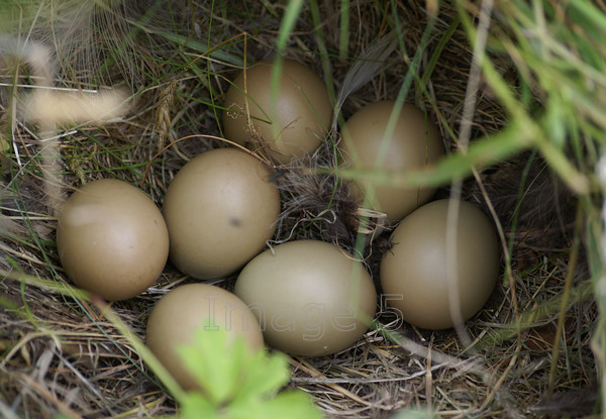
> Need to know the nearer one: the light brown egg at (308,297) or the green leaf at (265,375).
The green leaf.
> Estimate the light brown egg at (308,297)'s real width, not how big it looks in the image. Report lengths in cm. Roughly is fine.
Around 4 centimeters.
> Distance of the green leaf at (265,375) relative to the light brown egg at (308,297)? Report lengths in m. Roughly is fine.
Around 0.09 meters.
